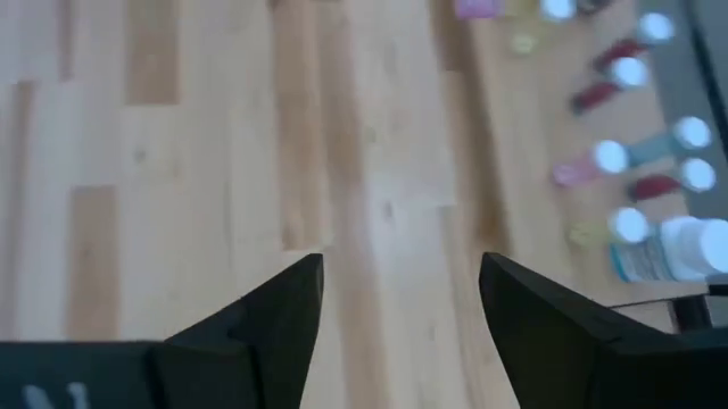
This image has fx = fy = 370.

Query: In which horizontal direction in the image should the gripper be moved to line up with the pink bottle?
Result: right
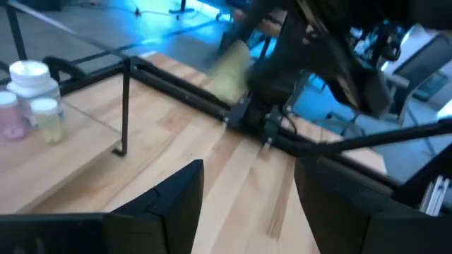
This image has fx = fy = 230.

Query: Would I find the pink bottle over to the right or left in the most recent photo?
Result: left
